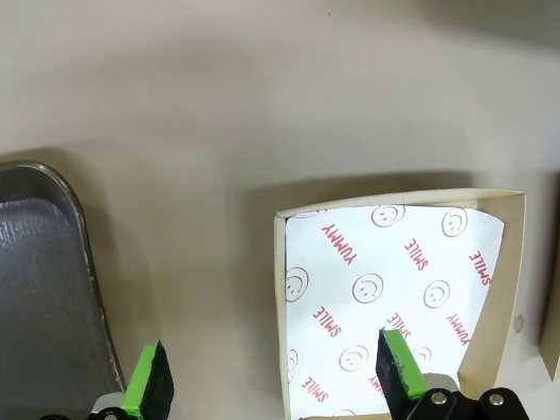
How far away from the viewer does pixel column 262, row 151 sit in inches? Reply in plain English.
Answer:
Close to 7.0 inches.
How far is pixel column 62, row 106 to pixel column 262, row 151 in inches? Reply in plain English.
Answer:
approx 4.0 inches
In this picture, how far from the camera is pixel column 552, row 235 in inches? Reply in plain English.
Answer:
About 8.4 inches.
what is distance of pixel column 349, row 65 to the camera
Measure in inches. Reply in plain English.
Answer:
Somewhere near 6.9 inches.
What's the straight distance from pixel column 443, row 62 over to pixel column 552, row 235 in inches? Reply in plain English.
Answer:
About 5.5 inches.
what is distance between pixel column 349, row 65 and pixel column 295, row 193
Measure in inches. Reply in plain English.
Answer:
I get 2.7 inches.
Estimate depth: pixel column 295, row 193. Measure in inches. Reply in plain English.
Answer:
Maybe 7.3 inches.
